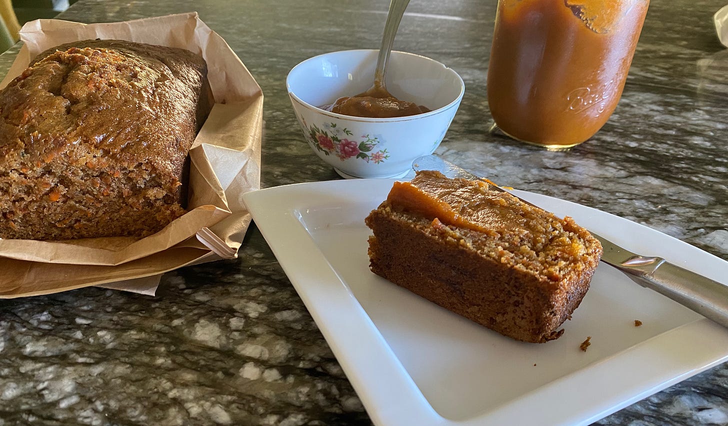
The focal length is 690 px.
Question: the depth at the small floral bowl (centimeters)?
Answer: 41.0 centimeters

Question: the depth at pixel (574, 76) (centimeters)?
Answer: 44.7 centimeters

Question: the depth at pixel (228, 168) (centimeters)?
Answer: 41.9 centimeters

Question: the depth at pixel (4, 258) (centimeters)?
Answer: 37.2 centimeters

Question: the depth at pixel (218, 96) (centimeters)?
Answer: 52.2 centimeters

